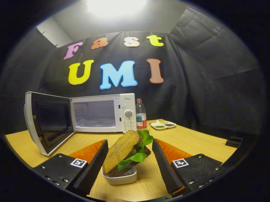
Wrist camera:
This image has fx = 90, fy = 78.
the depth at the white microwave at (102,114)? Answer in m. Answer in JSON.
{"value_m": 0.69}
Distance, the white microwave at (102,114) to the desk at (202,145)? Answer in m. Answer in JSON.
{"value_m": 0.69}
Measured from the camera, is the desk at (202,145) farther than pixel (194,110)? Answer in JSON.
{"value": false}
